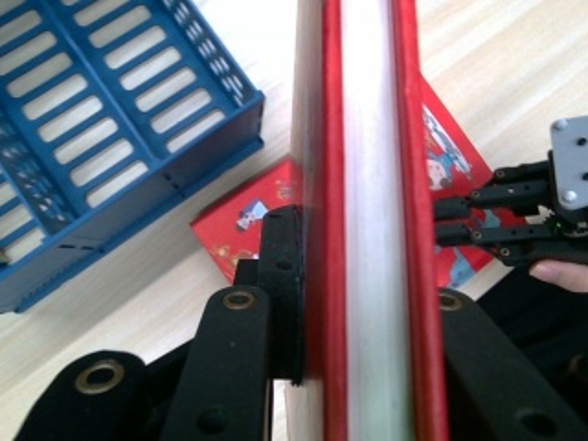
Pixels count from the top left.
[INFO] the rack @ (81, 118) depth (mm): 345
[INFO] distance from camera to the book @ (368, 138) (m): 0.060
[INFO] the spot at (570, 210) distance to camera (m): 0.233
